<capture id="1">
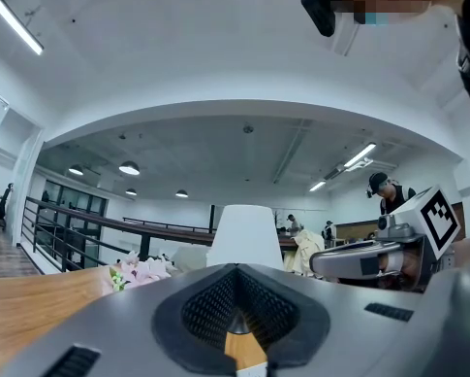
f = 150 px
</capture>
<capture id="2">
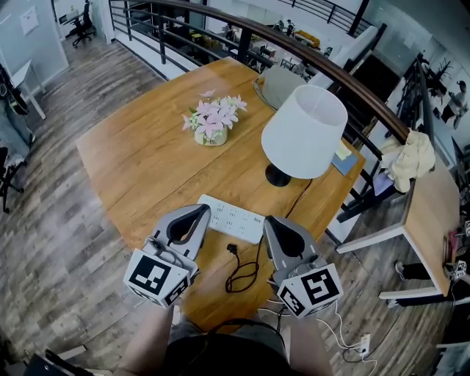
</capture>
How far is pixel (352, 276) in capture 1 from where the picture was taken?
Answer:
0.4 feet
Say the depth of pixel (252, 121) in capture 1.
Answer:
9.6 feet
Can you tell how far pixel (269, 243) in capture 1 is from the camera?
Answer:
1.1 feet
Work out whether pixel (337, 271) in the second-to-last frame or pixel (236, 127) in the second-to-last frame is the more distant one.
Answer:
pixel (236, 127) in the second-to-last frame
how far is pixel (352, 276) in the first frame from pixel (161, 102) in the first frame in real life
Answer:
5.9 feet
